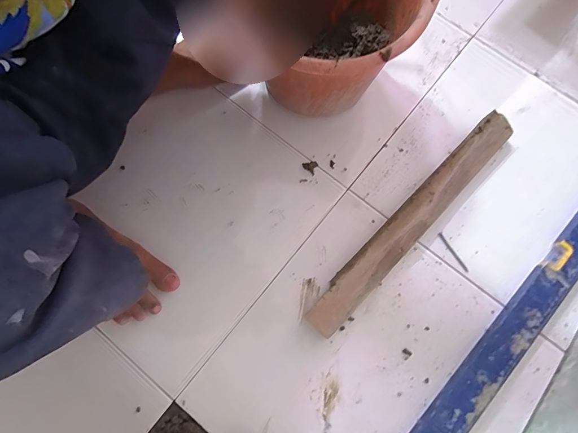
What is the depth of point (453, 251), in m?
0.539
